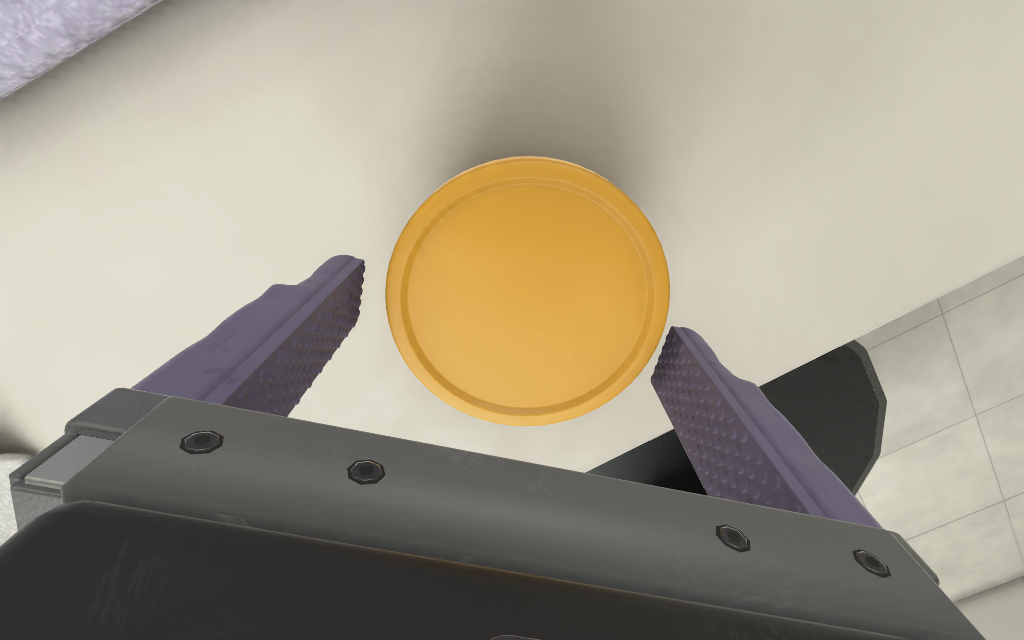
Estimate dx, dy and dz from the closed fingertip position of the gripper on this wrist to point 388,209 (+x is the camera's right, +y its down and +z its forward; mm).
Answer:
(-56, -51, 44)

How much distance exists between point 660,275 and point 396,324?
3.33 inches

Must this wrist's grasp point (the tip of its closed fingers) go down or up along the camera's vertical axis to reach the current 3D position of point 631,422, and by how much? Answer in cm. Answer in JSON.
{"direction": "down", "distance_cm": 5.4}

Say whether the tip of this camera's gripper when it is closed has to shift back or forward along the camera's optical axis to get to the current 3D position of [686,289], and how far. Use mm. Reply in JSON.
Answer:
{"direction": "forward", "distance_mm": 59}

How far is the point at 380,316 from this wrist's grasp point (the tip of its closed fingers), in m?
0.091

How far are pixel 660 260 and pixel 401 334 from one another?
0.085 meters

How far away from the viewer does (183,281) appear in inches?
9.55

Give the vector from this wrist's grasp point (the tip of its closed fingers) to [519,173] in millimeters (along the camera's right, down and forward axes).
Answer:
(1, -43, -39)

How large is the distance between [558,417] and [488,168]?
87 millimetres

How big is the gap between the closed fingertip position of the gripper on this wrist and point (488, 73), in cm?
10.5

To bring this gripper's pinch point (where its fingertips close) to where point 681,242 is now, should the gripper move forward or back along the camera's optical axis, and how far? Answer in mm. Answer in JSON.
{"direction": "forward", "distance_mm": 50}

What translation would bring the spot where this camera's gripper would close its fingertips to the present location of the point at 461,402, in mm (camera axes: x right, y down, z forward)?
(-18, 27, -10)

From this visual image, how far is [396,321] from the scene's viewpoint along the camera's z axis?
0.164 meters

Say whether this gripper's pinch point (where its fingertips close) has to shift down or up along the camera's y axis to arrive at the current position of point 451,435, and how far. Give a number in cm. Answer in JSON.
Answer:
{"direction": "down", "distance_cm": 6.1}

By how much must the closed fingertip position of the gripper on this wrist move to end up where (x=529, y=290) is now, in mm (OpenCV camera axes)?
(5, -10, -24)

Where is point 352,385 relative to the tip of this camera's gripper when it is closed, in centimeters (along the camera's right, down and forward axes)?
(-8.3, 3.3, 7.9)

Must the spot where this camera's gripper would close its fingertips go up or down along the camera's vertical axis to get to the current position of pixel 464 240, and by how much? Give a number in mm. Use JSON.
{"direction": "up", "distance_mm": 25}

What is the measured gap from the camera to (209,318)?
0.250 metres

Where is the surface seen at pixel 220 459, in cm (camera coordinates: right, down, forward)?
(-3.6, 1.7, 6.3)

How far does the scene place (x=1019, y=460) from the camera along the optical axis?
4.081ft
